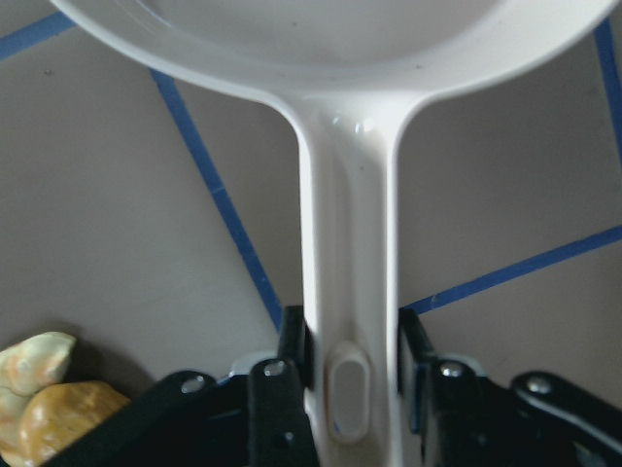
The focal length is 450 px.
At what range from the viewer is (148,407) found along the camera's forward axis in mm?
93

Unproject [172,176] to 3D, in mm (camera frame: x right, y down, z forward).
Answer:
(-80, -31, 252)

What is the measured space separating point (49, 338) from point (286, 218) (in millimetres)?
156

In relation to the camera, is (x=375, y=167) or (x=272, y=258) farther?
(x=272, y=258)

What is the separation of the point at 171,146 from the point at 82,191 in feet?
0.187

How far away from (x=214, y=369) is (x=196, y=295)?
0.049 m

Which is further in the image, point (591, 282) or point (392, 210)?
point (591, 282)

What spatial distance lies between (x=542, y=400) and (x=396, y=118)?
0.277 feet

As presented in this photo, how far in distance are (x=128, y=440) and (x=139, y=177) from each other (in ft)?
0.629

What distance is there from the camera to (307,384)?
13.6cm

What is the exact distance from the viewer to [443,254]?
10.92 inches

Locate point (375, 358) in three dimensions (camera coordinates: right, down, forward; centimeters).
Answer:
(1.9, 4.0, 14.4)

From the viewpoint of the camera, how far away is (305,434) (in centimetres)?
8.3

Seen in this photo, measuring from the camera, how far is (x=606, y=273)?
28.5cm

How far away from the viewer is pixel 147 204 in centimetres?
25.6

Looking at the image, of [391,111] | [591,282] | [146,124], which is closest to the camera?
[391,111]

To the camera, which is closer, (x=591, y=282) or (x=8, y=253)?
(x=8, y=253)

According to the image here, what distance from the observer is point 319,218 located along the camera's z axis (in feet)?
0.458

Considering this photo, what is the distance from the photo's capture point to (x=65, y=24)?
0.762 ft

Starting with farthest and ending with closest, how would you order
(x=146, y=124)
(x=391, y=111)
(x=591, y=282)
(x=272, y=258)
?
(x=591, y=282) → (x=272, y=258) → (x=146, y=124) → (x=391, y=111)

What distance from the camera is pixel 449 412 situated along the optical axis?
0.298 ft

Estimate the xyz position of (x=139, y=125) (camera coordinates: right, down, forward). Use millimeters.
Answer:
(-95, -58, 244)

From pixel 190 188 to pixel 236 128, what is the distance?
0.139ft
